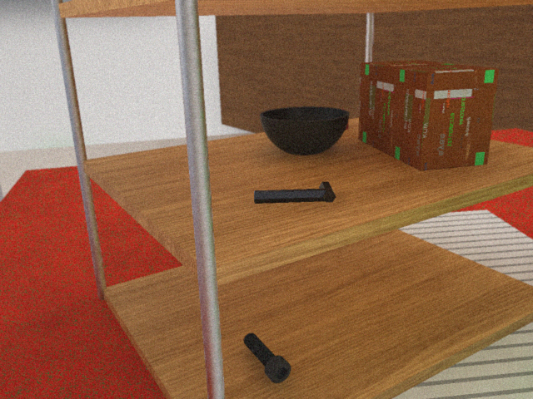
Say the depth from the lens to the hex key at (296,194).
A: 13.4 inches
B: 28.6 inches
A: 13.4 inches
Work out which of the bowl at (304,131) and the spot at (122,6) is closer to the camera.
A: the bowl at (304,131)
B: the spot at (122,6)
B: the spot at (122,6)
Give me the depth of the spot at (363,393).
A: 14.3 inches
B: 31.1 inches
A: 14.3 inches
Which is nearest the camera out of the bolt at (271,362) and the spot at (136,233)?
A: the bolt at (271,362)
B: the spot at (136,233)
A: the bolt at (271,362)
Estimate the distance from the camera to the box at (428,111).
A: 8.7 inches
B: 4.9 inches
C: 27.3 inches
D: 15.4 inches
D: 15.4 inches
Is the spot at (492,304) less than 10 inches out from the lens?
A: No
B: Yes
A: No
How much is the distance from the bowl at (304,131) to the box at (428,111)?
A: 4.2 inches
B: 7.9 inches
A: 4.2 inches
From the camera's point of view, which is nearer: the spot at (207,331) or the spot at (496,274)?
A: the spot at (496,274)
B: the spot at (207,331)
B: the spot at (207,331)
